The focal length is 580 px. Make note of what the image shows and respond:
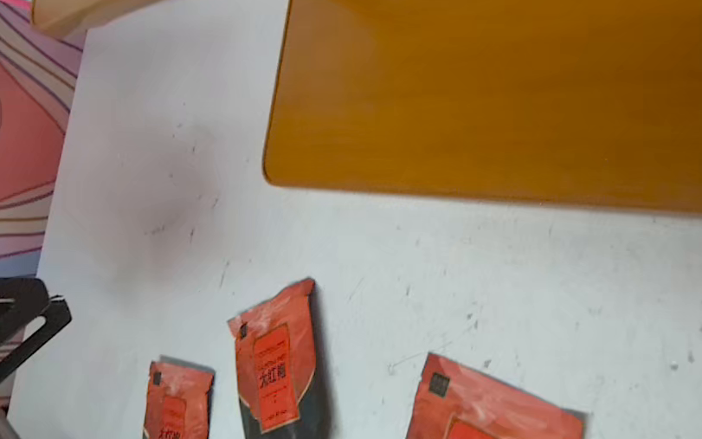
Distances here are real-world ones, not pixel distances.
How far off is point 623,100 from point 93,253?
500 millimetres

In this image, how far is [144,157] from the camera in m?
0.524

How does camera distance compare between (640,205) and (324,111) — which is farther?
(324,111)

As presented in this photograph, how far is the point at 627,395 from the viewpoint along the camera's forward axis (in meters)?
0.198

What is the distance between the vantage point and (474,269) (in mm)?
255

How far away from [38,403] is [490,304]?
0.529 metres

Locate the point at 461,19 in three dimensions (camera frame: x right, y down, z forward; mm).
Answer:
(53, -88, 268)

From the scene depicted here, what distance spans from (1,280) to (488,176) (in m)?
0.258

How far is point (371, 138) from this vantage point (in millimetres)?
302

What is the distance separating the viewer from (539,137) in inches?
8.99

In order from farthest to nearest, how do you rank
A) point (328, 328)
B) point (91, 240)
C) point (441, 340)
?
point (91, 240), point (328, 328), point (441, 340)

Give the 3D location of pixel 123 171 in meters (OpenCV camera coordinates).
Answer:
(-0.201, -0.042, 0.555)

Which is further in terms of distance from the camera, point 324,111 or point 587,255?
point 324,111

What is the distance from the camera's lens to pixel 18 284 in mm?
334

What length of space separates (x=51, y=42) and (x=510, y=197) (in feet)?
2.134

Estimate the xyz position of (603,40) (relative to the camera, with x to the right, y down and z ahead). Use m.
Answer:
(0.098, -0.065, 0.212)

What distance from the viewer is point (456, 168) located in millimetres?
258

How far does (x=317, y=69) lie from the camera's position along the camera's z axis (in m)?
0.345

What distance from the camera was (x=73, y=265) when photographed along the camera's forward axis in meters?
0.605

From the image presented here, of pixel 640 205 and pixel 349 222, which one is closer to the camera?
pixel 640 205

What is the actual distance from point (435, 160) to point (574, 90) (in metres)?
0.072

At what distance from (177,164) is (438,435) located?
312 mm

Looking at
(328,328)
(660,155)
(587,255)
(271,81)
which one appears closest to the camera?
(660,155)
